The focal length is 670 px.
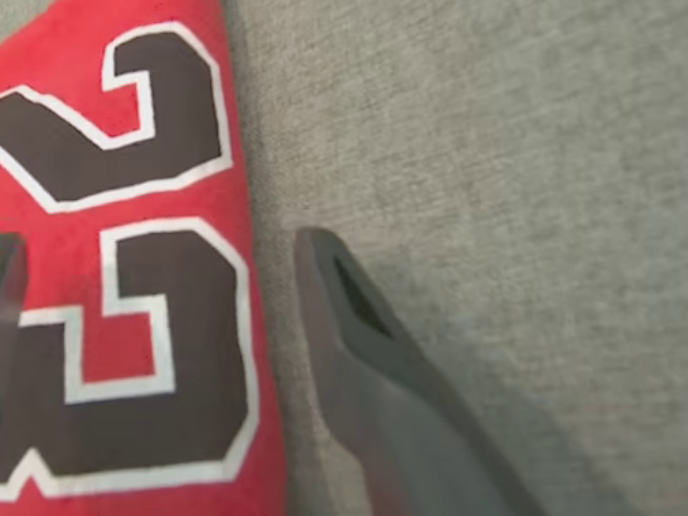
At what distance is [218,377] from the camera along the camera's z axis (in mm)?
102

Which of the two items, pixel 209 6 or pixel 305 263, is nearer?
pixel 305 263

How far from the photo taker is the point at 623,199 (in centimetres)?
10.4

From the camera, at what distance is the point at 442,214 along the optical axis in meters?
0.115

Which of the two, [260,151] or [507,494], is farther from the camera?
[260,151]

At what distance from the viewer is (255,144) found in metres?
0.136

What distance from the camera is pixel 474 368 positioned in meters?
0.107

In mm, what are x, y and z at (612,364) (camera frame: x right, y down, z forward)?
(33, 13, 100)

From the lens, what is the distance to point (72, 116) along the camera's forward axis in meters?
0.124

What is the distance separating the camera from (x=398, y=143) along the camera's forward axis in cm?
12.1

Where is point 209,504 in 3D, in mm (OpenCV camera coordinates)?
(-18, 34, 95)

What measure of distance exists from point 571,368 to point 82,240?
0.244 ft

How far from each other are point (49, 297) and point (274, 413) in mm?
41

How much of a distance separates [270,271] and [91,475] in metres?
0.049

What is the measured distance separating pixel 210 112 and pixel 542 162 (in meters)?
0.055

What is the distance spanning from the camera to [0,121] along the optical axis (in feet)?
0.432

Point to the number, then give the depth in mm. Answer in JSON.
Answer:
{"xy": [81, 158], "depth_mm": 118}

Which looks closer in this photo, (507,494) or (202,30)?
(507,494)
